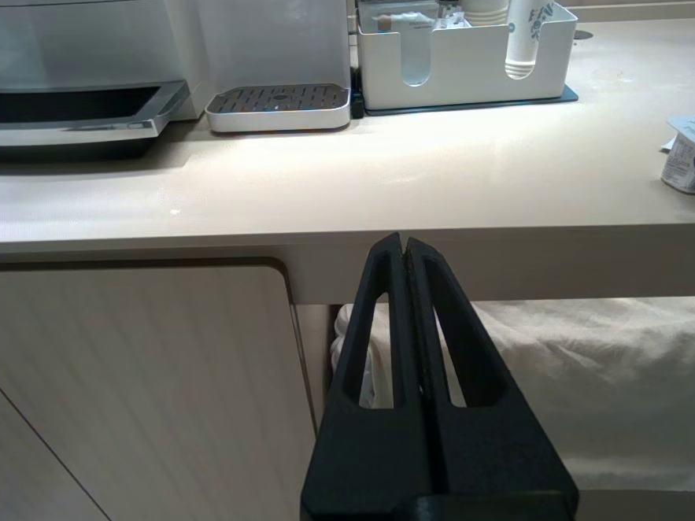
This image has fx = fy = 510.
estimated depth of the surface at (190,275): 20.8 inches
the surface at (660,262) or the surface at (375,150) in front: The surface at (660,262)
camera-to-surface at (543,71) distance: 27.0 inches
